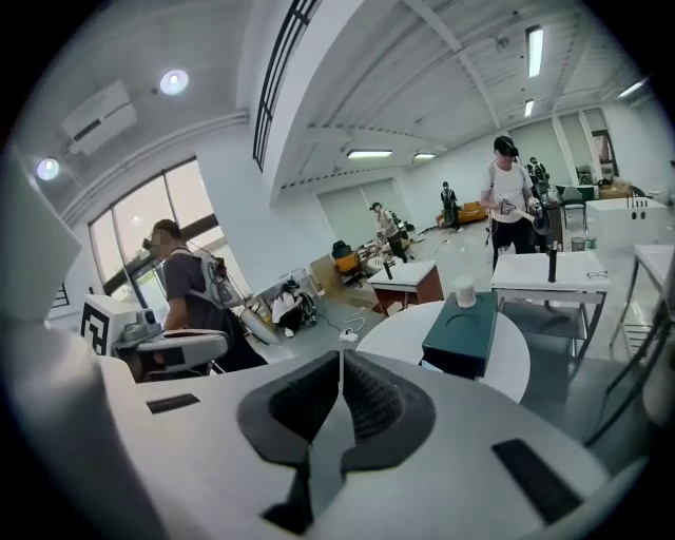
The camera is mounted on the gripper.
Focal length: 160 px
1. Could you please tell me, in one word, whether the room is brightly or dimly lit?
Brightly
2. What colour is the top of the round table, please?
It is white.
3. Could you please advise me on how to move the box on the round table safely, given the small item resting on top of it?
Please lift the small item off the top first, then grip the box firmly by its sides and keep it level.
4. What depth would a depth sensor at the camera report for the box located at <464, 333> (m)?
0.31 m
